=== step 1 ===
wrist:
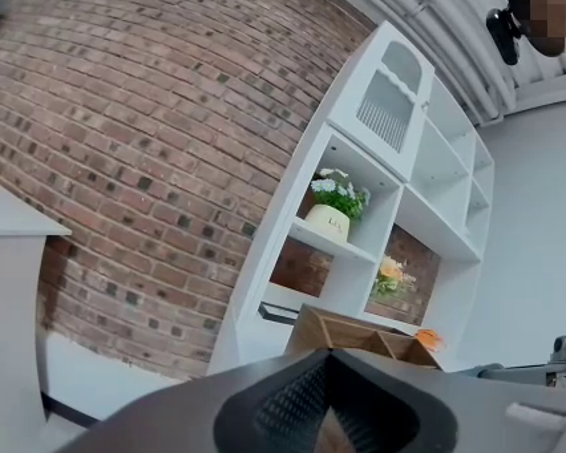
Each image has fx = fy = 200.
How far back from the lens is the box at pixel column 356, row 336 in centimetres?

22.0 cm

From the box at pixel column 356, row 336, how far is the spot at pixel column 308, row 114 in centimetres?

84.7 cm

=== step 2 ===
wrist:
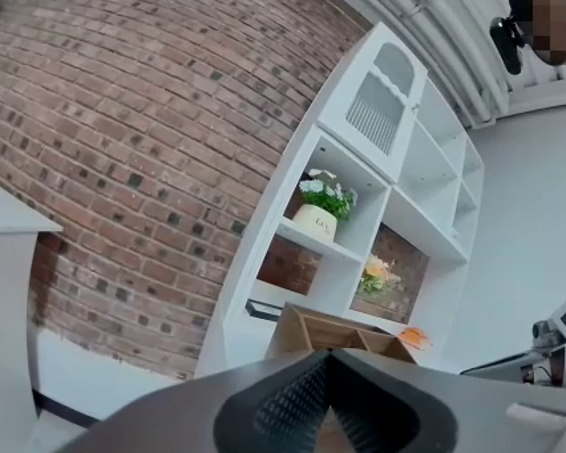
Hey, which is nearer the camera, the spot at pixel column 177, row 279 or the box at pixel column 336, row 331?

the box at pixel column 336, row 331

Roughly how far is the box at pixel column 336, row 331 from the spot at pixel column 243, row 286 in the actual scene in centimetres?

23.3 cm

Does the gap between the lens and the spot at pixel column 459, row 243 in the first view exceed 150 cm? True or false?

false

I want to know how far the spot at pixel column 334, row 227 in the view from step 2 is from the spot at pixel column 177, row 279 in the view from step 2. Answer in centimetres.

54.1 cm

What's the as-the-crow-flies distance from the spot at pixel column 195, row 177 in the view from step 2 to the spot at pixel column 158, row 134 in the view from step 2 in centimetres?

20.1 cm

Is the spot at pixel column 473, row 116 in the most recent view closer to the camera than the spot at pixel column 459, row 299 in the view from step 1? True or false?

false

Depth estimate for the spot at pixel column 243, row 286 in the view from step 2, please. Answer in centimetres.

41.5 cm

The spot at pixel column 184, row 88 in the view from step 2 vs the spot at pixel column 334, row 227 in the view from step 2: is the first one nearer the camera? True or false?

false

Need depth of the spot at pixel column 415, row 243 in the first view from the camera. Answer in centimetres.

95.0 cm

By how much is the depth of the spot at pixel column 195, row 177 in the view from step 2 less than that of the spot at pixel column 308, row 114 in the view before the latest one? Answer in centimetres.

12.0 cm

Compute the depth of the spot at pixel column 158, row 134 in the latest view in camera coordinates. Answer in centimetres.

64.0 cm

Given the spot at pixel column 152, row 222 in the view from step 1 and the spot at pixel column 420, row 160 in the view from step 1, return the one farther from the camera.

the spot at pixel column 420, row 160 in the view from step 1

